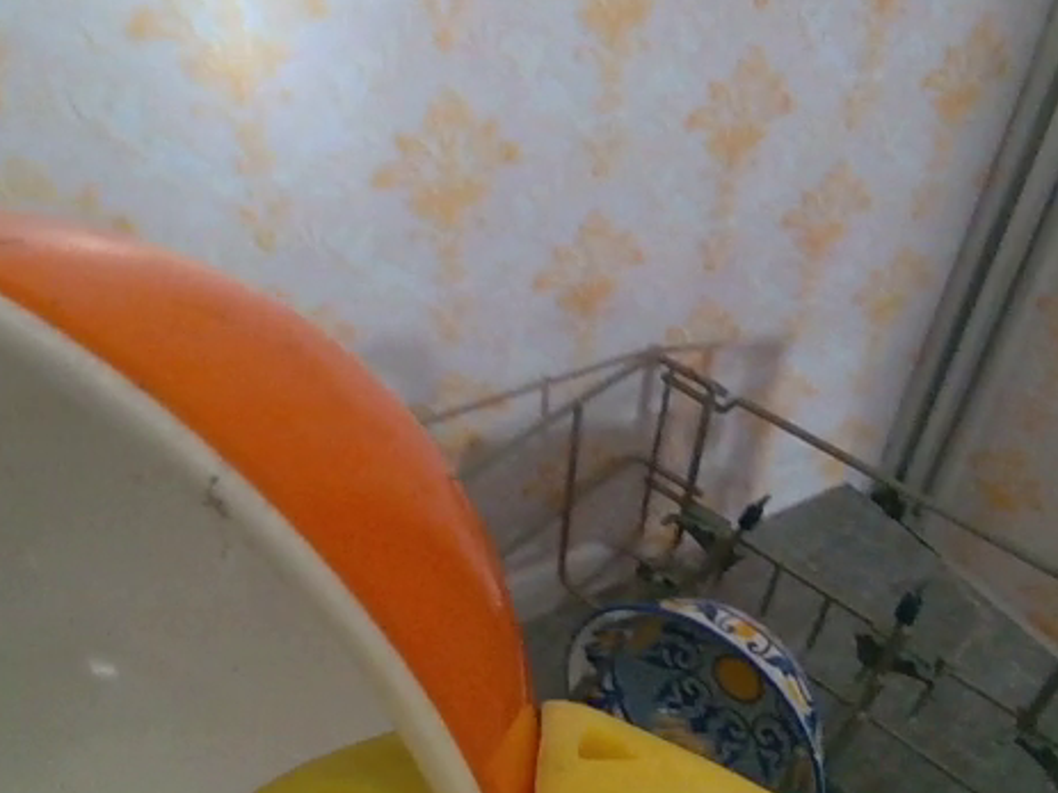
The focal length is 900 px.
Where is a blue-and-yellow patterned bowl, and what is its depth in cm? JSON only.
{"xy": [688, 670], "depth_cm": 41.6}
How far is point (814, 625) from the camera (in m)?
0.530
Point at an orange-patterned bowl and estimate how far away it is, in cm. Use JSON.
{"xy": [126, 549], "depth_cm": 12.0}
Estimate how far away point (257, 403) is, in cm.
6.5
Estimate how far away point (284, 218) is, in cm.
31.7
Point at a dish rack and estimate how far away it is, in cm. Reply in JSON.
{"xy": [1050, 766], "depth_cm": 38.6}
